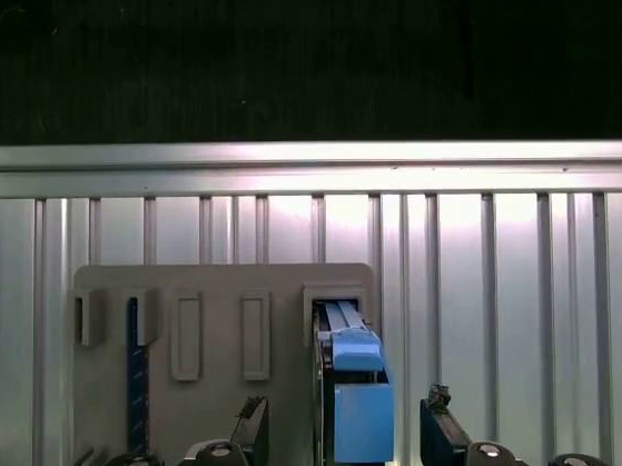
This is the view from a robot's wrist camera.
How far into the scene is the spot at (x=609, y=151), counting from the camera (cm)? 30.4 centimetres
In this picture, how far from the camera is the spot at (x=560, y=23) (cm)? 110.1 centimetres
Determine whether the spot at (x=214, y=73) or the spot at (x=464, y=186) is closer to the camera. The spot at (x=464, y=186)
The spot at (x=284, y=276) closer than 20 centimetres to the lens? No
